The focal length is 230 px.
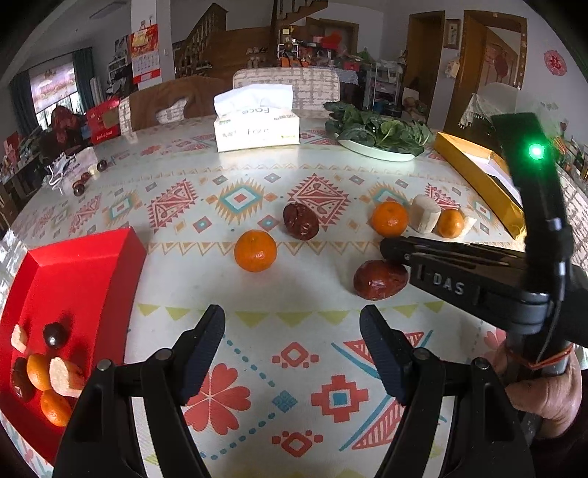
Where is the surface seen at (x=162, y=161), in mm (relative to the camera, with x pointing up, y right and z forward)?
(153, -230, 331)

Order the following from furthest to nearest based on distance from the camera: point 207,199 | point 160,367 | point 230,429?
point 207,199, point 230,429, point 160,367

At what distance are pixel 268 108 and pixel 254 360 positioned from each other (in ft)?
1.16

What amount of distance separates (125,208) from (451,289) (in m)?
0.35

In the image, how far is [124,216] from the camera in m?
0.23

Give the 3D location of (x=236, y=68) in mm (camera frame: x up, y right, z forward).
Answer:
(2668, -845, 2492)

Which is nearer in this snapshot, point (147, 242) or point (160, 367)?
point (160, 367)

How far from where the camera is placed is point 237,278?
178 mm

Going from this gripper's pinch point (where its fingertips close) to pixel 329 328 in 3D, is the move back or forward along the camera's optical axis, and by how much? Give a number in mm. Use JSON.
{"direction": "forward", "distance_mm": 20}

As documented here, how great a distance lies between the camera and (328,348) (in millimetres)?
141

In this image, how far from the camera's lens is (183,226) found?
21.8cm

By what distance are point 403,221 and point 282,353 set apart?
155mm

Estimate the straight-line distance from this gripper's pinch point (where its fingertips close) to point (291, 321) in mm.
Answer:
30

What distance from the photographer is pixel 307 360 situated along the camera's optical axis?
0.14 m

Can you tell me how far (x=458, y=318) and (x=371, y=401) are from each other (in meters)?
0.11

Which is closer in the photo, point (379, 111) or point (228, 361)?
point (228, 361)

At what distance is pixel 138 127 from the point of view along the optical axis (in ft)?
2.09

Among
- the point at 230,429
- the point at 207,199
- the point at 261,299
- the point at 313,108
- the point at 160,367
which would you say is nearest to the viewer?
the point at 160,367

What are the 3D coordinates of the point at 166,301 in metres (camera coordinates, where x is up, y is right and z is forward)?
(-0.044, -0.103, 0.160)

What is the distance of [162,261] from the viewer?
0.19m

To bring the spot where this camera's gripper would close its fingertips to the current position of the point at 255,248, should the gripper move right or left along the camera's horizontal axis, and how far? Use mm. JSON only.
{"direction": "left", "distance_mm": 28}

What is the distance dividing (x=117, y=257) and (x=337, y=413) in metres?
0.20

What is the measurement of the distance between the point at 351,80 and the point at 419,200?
2.73 metres

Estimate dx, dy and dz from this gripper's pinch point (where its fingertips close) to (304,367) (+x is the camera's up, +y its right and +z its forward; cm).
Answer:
(-4.3, 0.8, 0.2)

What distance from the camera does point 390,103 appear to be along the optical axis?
2.85 metres

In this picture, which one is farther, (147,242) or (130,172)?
(130,172)

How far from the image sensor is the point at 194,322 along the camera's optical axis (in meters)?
0.15
